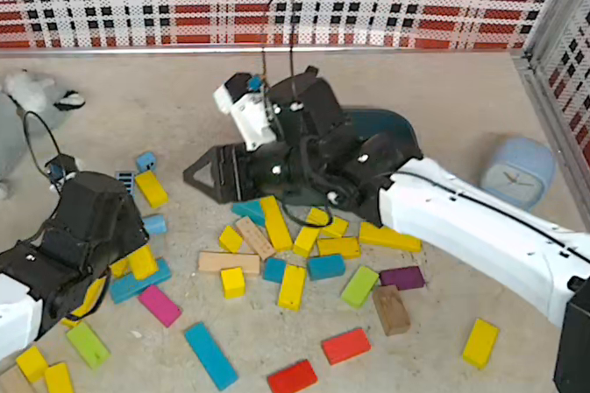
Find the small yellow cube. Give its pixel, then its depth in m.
(235, 284), 0.914 m
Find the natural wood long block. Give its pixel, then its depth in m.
(204, 260), 0.952 m
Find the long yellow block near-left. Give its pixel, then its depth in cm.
(62, 387), 83.5 cm
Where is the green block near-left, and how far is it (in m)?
(83, 336), 0.876 m
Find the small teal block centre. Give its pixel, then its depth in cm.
(319, 267), 94.4 cm
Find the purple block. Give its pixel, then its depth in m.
(401, 277), 0.938 m
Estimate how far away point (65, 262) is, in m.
0.655
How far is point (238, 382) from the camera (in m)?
0.857
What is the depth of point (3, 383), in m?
0.832
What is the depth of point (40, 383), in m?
0.849
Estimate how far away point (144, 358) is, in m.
0.872
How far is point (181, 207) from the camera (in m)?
1.024
